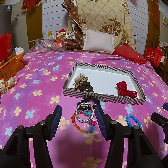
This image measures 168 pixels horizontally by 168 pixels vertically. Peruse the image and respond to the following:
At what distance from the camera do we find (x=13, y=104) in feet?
0.712

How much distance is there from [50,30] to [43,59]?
2.590ft

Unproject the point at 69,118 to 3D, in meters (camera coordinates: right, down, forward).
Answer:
(-0.041, 0.101, 0.213)

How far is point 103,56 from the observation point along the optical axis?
0.646 meters

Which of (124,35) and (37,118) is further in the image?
(124,35)

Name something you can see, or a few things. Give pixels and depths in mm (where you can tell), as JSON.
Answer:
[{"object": "striped box", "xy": [104, 98], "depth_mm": 259}, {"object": "brown scrunchie", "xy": [85, 86], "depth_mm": 295}, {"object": "multicoloured bead string", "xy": [77, 126]}, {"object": "black scrunchie", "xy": [88, 99], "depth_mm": 257}, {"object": "red bow", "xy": [126, 90], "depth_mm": 296}, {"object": "bed", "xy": [37, 80], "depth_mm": 349}]

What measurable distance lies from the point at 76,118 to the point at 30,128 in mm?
167

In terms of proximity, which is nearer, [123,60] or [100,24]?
[123,60]

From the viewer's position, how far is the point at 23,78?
0.349 m

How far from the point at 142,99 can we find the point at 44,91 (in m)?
0.383

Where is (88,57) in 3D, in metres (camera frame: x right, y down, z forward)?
(0.038, -0.218, 0.614)

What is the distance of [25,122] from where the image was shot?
176 mm

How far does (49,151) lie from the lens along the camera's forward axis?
0.418 ft

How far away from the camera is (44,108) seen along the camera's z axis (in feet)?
0.758

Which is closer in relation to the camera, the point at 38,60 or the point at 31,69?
the point at 31,69

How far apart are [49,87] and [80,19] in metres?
0.964

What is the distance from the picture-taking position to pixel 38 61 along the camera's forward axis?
546 millimetres

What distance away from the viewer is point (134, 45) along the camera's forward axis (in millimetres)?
990
